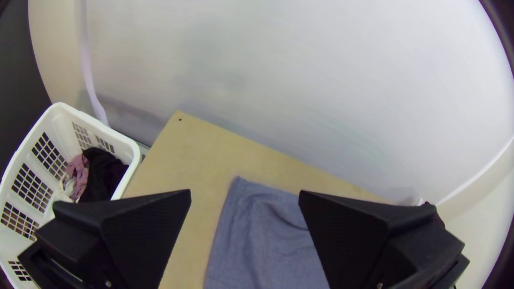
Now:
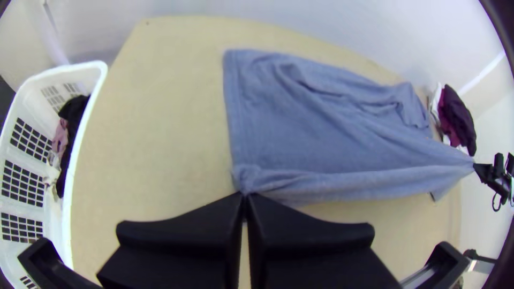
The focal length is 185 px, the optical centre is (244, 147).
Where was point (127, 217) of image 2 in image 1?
hidden
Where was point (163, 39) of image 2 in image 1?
[190, 147]
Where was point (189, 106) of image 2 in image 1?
[200, 220]
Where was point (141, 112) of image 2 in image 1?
hidden
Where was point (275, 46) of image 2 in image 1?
[275, 177]
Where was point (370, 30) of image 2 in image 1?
[365, 157]
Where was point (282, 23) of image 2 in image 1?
[289, 144]
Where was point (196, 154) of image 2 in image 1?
[198, 255]
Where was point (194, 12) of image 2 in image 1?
[220, 115]
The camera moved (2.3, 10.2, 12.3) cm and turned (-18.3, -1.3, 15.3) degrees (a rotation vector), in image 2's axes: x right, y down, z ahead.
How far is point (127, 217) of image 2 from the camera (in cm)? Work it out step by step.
Same point in image 1: hidden, so can't triangulate
Estimated depth ≈ 17.6 cm
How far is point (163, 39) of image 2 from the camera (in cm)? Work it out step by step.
Same point in image 1: (190, 147)
Lens distortion: too large to triangulate
Estimated depth ≈ 27.6 cm
